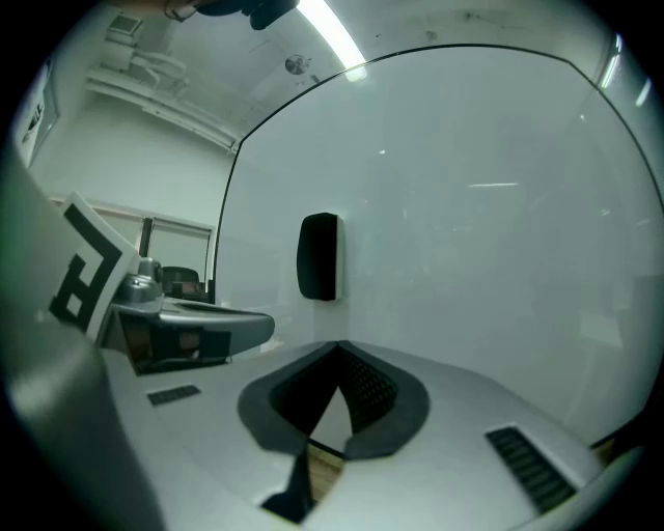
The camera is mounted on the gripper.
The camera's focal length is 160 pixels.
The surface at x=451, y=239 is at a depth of 5.6 inches.
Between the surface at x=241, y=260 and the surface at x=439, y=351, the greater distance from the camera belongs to the surface at x=241, y=260.
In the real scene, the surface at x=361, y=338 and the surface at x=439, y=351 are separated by 3.6 inches, point to point.
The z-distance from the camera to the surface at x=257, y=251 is 12.0 inches.
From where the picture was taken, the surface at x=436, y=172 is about 6.0 inches away.
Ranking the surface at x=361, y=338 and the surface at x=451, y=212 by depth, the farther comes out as the surface at x=361, y=338.
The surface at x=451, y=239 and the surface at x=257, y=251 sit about 12.8 inches from each other.
